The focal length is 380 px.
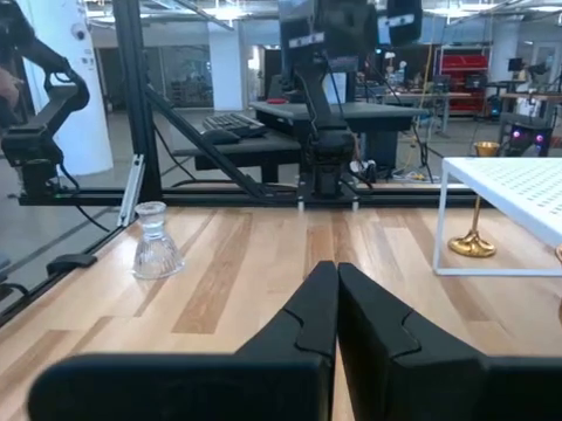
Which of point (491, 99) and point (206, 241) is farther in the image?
point (491, 99)

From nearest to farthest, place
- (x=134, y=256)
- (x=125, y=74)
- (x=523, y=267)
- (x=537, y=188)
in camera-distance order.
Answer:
(x=537, y=188) → (x=523, y=267) → (x=134, y=256) → (x=125, y=74)

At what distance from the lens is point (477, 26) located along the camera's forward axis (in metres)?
3.979

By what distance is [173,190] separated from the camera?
2.759 feet

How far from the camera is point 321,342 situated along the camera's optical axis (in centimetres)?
6.2

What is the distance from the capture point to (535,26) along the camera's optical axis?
3.879 m

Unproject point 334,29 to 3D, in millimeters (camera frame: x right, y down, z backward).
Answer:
(70, -237, -499)

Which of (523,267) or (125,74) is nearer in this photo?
(523,267)

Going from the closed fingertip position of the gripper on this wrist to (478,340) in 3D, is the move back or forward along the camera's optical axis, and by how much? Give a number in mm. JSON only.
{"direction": "forward", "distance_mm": 259}

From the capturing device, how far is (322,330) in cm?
6.6

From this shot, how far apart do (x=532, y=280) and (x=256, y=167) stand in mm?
733

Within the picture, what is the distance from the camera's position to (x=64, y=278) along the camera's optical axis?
20.29 inches

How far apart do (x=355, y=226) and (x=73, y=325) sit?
1.443ft

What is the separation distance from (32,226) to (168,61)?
204.9 centimetres

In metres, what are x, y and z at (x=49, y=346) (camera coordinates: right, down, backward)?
(-0.226, 0.134, -0.384)

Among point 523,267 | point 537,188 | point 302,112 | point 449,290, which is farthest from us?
point 302,112

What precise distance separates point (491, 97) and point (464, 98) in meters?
0.293

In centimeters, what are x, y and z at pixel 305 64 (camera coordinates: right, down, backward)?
(3.4, -20.4, -53.7)

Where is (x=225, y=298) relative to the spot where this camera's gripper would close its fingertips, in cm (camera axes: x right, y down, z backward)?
(-8.2, 8.6, -35.1)

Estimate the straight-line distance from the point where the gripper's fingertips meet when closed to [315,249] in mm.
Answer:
474

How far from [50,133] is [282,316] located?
0.877 m

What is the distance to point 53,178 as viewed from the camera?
81.9 cm

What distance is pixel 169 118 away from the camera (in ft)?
2.438

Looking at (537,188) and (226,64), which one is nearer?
(537,188)

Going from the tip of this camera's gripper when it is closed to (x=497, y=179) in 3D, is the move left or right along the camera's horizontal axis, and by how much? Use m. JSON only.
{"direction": "right", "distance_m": 0.194}

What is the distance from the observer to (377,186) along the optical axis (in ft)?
2.695

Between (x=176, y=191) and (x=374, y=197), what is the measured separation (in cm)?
41.8
